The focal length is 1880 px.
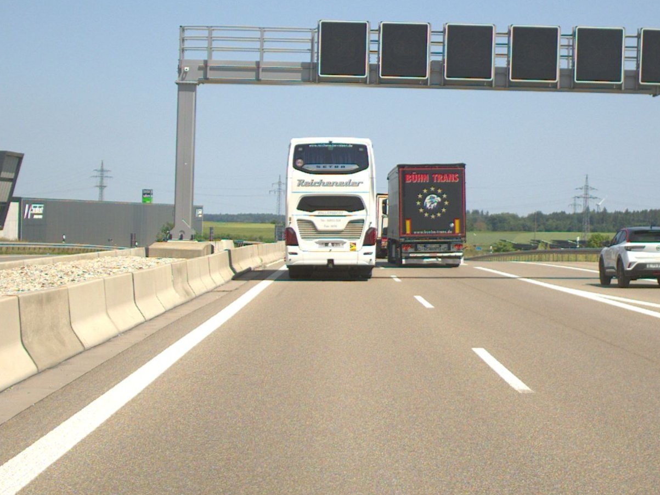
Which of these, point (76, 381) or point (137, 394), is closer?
point (137, 394)

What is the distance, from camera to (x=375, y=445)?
12.9 m

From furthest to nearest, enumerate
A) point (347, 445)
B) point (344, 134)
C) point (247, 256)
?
point (247, 256)
point (344, 134)
point (347, 445)

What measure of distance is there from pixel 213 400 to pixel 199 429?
89.8 inches

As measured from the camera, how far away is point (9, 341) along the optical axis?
58.5ft

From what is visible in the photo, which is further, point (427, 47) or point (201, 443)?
point (427, 47)

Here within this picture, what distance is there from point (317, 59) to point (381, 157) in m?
4.69

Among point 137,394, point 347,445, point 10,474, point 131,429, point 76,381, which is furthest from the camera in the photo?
point 76,381

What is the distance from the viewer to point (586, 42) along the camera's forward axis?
178ft

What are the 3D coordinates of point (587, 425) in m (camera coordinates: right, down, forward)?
(1.95, 1.34, 14.19)

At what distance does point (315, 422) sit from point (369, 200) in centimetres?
3696

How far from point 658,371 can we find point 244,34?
119 ft

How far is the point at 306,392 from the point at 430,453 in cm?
444

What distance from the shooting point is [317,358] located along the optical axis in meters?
21.0

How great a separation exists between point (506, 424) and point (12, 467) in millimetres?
4183

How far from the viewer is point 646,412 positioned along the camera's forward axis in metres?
15.1

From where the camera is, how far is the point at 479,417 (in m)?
14.8

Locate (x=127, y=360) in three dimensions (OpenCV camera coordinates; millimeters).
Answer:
(-2209, 1226, 20507)

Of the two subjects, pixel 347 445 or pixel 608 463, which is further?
pixel 347 445

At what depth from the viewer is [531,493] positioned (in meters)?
10.6

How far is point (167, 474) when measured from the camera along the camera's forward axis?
37.0 feet

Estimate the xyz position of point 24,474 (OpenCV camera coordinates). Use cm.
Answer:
(-183, 135, 1130)

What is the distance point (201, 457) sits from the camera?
12.1 m
